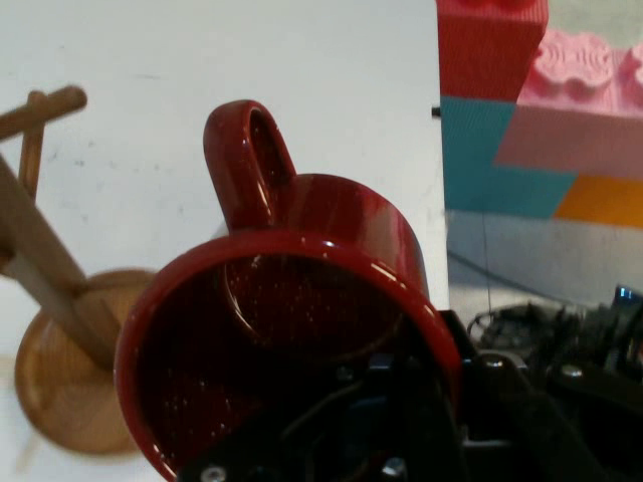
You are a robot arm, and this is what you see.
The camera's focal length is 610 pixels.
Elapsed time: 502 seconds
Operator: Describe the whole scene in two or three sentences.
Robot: A glossy dark red mug is held by a black gripper above a white tabletop, with its open rim facing the camera. To the left is a wooden stand with a round base and pegs. Beyond the table's edge on the right are large colourful toy-like blocks in red, pink, teal and orange, along with some dark equipment.
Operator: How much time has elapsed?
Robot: 502 seconds
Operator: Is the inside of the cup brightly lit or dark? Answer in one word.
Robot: Dark
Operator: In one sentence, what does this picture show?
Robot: It shows a close-up of a red mug in a black gripper over a white table, next to a wooden stand with pegs.
Operator: If I'm looking through this camera, how far away is the mug tree at [46, 292]?
Robot: 34.0 cm
Operator: What is the depth value of the spot at pixel [70, 390]?
Robot: 44.2 cm
